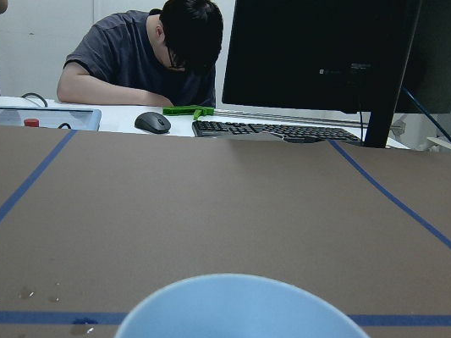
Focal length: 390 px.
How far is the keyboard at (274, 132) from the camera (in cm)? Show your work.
Physical size ~ 43.2 cm
Edges: (193, 129), (357, 137)
Apparent size = sqrt((357 - 193)**2 + (137 - 129)**2) = 164 px
Distance = focal length * physical size / apparent size = 390 * 43.2 / 164 = 102.7 cm
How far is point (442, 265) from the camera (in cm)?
31.8
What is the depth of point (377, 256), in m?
0.32
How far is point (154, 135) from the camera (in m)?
0.58
